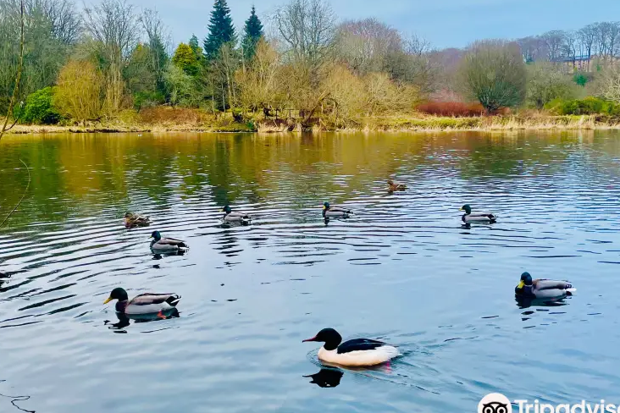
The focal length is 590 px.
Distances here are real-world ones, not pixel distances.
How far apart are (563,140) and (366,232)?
33.4m

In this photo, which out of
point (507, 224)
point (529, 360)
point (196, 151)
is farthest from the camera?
point (196, 151)

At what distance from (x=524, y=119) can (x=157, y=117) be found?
3847 cm

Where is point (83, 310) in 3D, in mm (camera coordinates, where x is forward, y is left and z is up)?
(9744, 3765, -1723)

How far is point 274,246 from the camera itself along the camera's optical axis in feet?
46.2

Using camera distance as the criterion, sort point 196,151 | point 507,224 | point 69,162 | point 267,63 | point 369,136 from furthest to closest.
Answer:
1. point 267,63
2. point 369,136
3. point 196,151
4. point 69,162
5. point 507,224

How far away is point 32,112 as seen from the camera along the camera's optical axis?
60.5 m

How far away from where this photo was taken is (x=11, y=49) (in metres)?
56.9

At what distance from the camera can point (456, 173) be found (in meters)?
26.8

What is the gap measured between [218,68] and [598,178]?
164 ft

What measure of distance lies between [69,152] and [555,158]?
28975 mm

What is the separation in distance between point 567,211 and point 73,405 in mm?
15184

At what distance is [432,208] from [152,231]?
866 centimetres

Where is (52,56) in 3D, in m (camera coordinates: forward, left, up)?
(63.18, 28.00, 16.38)

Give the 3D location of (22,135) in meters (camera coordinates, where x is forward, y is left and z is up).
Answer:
(55.31, 27.40, 6.74)

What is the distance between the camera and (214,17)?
73.2 meters

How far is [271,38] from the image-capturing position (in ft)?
211

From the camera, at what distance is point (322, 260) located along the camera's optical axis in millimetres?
12790

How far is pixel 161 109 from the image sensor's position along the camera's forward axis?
6550 cm

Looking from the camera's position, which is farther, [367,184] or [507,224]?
[367,184]

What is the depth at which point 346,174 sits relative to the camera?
88.4ft

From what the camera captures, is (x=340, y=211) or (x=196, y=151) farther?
(x=196, y=151)

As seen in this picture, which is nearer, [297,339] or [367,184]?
[297,339]
